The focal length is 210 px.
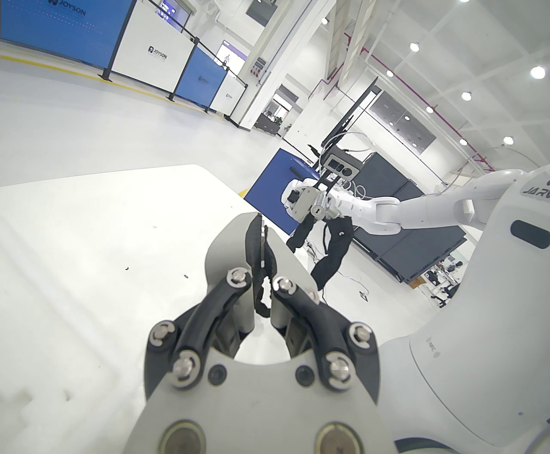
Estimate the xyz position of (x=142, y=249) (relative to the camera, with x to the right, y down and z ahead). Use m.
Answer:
(-0.222, 0.034, 0.374)

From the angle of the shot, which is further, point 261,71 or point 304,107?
point 304,107

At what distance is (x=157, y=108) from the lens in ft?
9.922

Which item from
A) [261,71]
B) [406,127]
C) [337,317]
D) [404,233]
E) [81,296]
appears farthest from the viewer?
[406,127]

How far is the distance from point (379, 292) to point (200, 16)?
7057 mm

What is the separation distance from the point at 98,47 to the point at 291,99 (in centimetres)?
553.7

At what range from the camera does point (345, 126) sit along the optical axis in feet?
7.864

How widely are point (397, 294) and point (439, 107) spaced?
19.023ft

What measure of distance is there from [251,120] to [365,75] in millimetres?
3882

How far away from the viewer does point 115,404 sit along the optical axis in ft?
0.657

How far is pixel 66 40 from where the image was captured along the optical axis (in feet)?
6.234

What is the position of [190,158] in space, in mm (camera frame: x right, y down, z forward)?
(-864, -868, 2451)

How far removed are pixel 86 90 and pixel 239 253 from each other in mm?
3113

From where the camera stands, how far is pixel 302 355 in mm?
67

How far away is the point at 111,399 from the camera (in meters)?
0.201

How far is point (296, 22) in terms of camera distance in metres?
4.074

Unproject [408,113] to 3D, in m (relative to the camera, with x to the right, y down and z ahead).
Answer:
(4.274, -3.427, 5.757)

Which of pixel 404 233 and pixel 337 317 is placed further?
pixel 404 233

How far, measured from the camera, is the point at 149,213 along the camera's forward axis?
1.501ft

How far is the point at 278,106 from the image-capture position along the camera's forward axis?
654.0cm

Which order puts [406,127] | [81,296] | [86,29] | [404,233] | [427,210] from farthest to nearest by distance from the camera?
[406,127] → [404,233] → [86,29] → [427,210] → [81,296]

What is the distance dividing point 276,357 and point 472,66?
6.606 metres

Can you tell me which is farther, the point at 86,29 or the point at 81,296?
the point at 86,29
